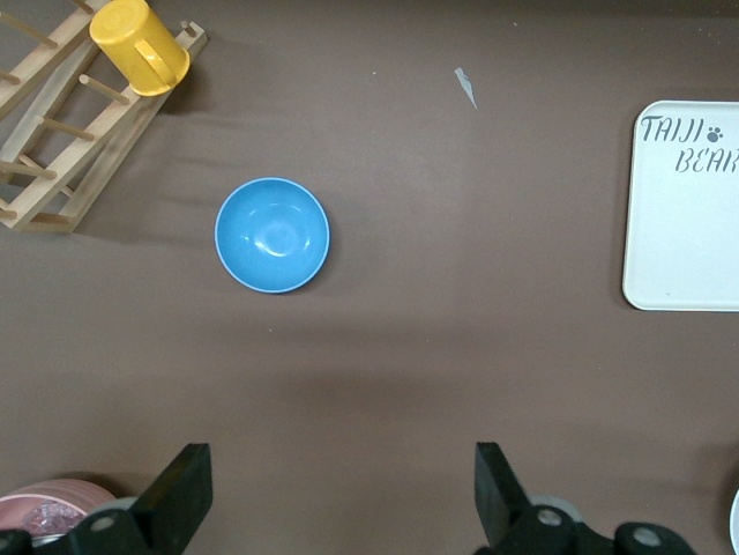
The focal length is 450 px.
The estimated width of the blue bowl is 14 cm.
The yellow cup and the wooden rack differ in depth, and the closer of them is the yellow cup.
